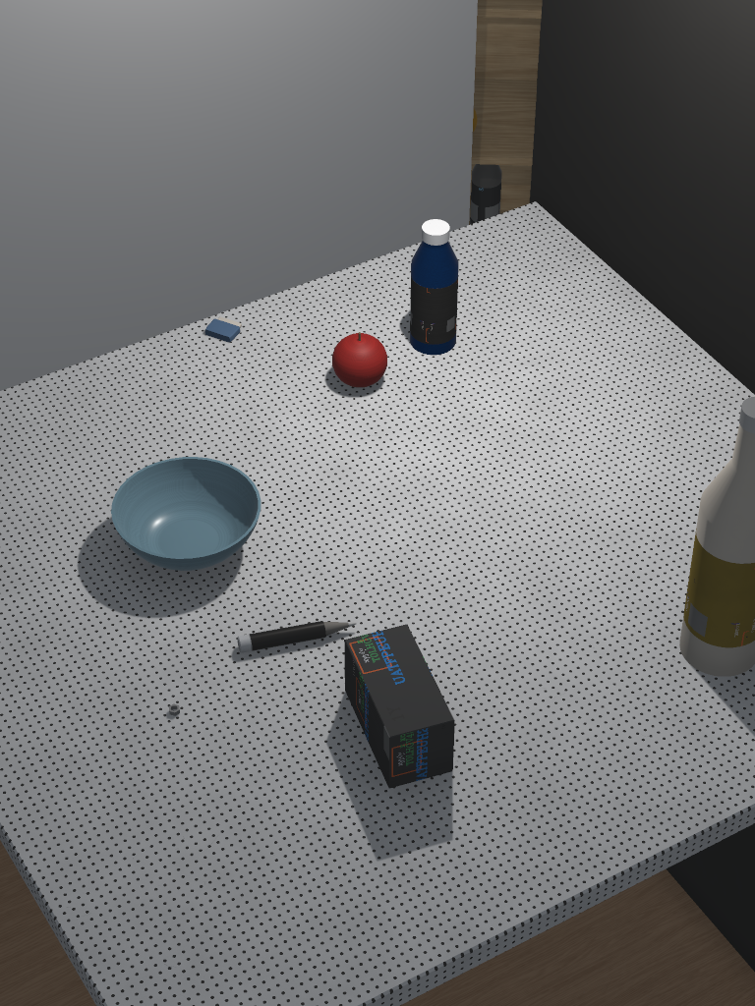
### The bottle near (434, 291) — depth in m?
2.26

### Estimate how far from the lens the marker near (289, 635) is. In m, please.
1.99

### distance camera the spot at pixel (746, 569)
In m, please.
1.87

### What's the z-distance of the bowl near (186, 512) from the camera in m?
2.12

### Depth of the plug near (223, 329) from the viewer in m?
2.34

